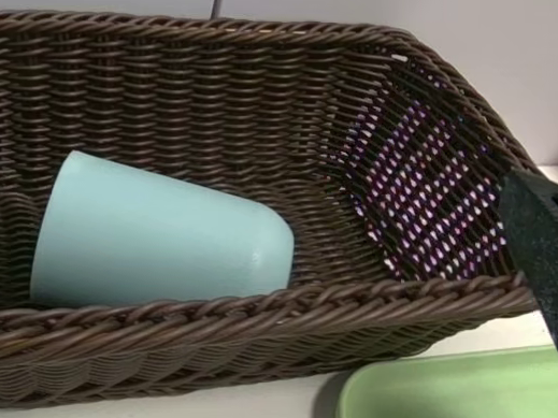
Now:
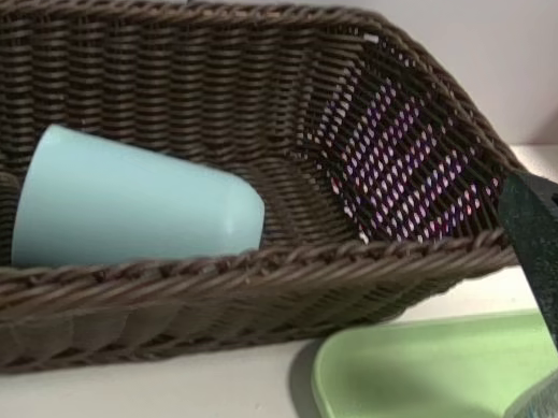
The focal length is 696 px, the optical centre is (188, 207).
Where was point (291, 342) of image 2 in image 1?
[315, 375]
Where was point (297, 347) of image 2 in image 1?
[321, 381]
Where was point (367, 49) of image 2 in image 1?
[395, 69]
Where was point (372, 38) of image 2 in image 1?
[400, 57]
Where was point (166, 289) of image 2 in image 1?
[191, 333]
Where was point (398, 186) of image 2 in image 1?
[426, 212]
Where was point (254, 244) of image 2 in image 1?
[283, 280]
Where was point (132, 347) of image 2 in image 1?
[151, 382]
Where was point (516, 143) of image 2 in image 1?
[544, 163]
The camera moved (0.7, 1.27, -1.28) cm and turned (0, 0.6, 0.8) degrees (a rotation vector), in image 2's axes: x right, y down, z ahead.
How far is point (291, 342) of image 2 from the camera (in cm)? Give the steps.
In image 1: (315, 375)
Lens distortion: small
Without the rotation = (315, 375) rotated by (0, -0.6, -0.8) degrees = (310, 373)
Shift in y = 373 - 342 = 31 px
Pixels from centre = 373 - 207 = 166 px
Depth = (focal length · move down - pixels from centre · move ahead) / shift = (696 · 1.27 - 166 · (-1.28)) / 31 = (883.92 - (-212.48)) / 31 = 1096.4 / 31 = 35.4 cm
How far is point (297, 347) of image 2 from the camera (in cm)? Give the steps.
In image 1: (321, 381)
Lens distortion: small
Without the rotation = (321, 381) rotated by (0, -0.6, -0.8) degrees = (316, 379)
Shift in y = 379 - 347 = 32 px
Pixels from centre = 379 - 207 = 172 px
Depth = (focal length · move down - pixels from centre · move ahead) / shift = (696 · 1.27 - 172 · (-1.28)) / 32 = (883.92 - (-220.16)) / 32 = 1104.08 / 32 = 34.5 cm
